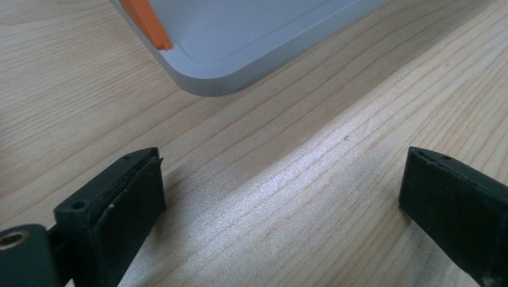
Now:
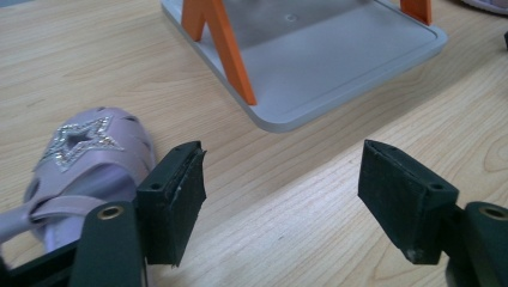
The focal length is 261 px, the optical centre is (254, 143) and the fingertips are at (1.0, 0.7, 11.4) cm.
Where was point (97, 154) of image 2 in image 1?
out of view
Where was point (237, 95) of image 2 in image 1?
[142, 34]
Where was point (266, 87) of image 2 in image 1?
[193, 18]
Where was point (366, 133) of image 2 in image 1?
[370, 83]
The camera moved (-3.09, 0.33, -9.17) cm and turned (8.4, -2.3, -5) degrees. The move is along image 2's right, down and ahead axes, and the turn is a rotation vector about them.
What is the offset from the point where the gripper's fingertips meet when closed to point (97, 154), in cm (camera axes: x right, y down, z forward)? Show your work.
Same point in image 1: out of view, so can't triangulate
Depth ≈ 14.4 cm
Right of the camera = (x − centre x) × depth ÷ focal length = (97 − 254) × 14.4 ÷ 261 = -8.7 cm
Down from the camera = (y − centre y) × depth ÷ focal length = (154 − 143) × 14.4 ÷ 261 = 0.6 cm
Offset = (right, down, depth) − fingertips = (-8.7, 0.6, 14.4) − (1.0, 0.7, 11.4) = (-9.7, -0.1, 3.0) cm
Between the fingers? no
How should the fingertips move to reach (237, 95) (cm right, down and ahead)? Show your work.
Same point in image 1: (142, 34)
Lens distortion: small
Without the rotation = (142, 34) rotated by (-8.4, 2.3, 5) degrees = (167, 70)
Parallax in x = 167 − 237 = -70 px
Pixels from centre = 167 − 254 = -87 px
Depth = (focal length × move right − pixels from centre × move ahead) ÷ parallax = (261 × (-3.09) − (-87) × (-9.17)) ÷ (-70) = (-806.49 − 797.79) ÷ (-70) = -1604.28 ÷ (-70) = 22.9 cm
Right of the camera = (x − centre x) × depth ÷ focal length = (237 − 254) × 22.9 ÷ 261 = -1.5 cm
Down from the camera = (y − centre y) × depth ÷ focal length = (95 − 143) × 22.9 ÷ 261 = -4.2 cm
Offset = (right, down, depth) − fingertips = (-1.5, -4.2, 22.9) − (1.0, 0.7, 11.4) = (-2.5, -4.9, 11.5) cm
Between the fingers? no
